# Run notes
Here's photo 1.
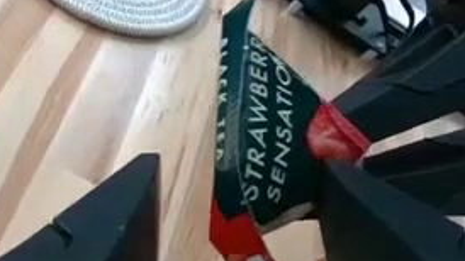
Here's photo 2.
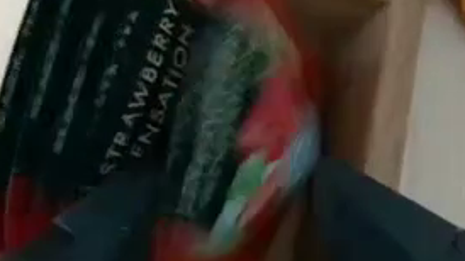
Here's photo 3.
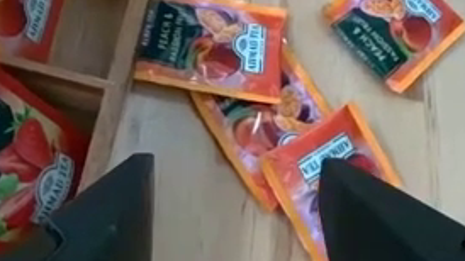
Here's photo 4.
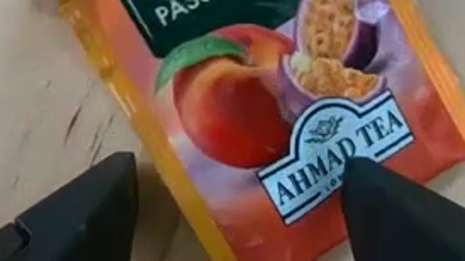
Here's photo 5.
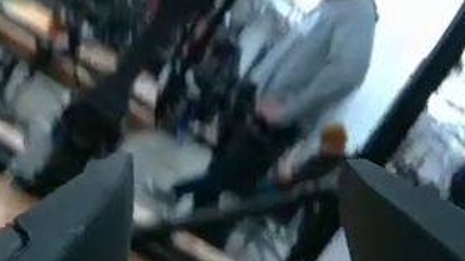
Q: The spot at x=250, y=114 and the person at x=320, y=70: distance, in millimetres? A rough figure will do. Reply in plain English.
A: Estimated: 321 mm.
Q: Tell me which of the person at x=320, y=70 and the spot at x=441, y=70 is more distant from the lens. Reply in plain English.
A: the person at x=320, y=70
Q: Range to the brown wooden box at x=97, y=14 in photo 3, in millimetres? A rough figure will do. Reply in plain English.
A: Maybe 282 mm.
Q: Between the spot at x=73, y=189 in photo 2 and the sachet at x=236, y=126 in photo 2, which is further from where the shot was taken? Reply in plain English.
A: That's the sachet at x=236, y=126 in photo 2.
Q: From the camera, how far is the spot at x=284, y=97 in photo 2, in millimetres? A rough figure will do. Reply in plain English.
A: Close to 130 mm.
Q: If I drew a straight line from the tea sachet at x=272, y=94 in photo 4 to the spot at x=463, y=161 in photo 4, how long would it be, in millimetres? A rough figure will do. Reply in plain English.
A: Somewhere around 40 mm.
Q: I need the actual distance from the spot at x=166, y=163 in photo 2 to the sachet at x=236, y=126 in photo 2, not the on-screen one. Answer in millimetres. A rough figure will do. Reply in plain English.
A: About 20 mm, straight-line.
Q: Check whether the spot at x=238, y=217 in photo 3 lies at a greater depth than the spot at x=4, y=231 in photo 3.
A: yes
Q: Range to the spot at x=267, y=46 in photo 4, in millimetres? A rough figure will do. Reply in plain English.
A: Its depth is about 100 mm.
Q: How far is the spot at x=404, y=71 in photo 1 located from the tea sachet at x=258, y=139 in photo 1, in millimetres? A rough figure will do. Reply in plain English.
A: I'd say 51 mm.
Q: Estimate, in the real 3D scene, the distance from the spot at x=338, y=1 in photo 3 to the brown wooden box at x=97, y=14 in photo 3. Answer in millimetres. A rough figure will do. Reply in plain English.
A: Around 141 mm.
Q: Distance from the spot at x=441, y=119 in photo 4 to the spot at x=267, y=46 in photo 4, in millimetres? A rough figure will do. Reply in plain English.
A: Roughly 37 mm.
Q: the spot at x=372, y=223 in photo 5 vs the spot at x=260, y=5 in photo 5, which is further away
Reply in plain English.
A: The spot at x=260, y=5 in photo 5 is the farther one.
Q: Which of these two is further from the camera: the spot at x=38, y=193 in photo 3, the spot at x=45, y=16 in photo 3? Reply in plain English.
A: I think the spot at x=45, y=16 in photo 3.
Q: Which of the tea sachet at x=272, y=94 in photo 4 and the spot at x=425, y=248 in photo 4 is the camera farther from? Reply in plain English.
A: Looks like the tea sachet at x=272, y=94 in photo 4.
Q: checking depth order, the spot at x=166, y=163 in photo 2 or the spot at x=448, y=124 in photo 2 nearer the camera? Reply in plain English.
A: Going with the spot at x=166, y=163 in photo 2.
